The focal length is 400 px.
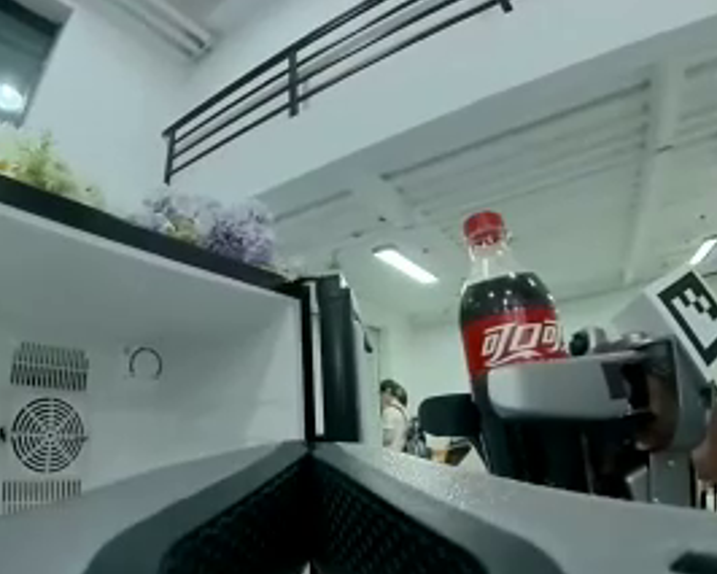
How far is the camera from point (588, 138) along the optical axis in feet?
8.23

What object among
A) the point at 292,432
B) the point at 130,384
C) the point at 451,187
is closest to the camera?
the point at 292,432

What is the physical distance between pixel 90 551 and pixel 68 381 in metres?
0.45

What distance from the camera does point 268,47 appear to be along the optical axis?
3080 millimetres

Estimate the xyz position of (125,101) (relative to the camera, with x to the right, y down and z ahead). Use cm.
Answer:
(-212.4, -169.8, 313.3)

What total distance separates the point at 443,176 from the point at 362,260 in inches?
59.77

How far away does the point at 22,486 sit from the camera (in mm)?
323

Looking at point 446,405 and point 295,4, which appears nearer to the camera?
point 446,405

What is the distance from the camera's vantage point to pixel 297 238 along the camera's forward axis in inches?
143.23

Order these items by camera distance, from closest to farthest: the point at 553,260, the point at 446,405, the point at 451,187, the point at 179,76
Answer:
the point at 446,405 < the point at 451,187 < the point at 179,76 < the point at 553,260

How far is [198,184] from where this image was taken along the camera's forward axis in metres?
3.02

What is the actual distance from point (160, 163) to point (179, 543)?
12.970 ft

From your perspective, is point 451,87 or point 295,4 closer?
point 451,87

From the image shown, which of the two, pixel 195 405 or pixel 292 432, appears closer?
pixel 292 432

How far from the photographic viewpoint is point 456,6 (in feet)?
7.04

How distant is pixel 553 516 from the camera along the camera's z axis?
2.81 inches

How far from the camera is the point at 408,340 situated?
6.33 m

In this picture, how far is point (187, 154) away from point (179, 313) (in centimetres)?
336.8

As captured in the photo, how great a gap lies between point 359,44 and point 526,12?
3.772 ft

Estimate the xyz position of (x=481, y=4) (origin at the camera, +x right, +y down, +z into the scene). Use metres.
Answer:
(0.749, -1.627, 2.020)

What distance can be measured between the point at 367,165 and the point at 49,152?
2.21 meters

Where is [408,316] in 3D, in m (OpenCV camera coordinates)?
(0.784, 0.469, 6.402)

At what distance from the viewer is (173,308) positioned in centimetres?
40.0
